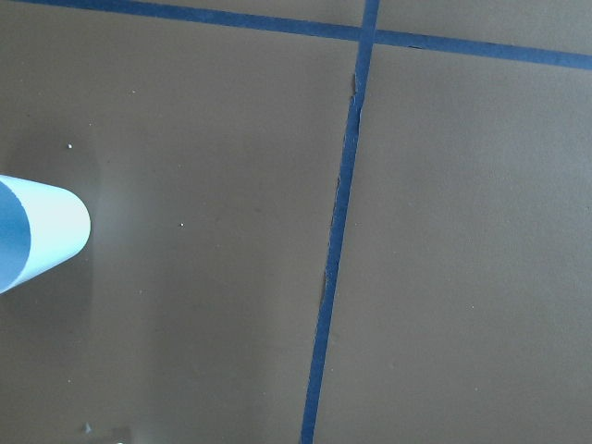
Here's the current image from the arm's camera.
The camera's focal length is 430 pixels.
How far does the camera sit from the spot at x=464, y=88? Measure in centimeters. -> 31.2 cm
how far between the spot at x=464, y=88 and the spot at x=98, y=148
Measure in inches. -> 11.0 in
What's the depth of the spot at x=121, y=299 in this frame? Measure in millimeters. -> 338 mm
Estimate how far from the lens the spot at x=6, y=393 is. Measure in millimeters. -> 350 mm
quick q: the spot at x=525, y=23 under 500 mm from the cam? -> yes
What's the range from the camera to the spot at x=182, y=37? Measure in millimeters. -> 321 mm
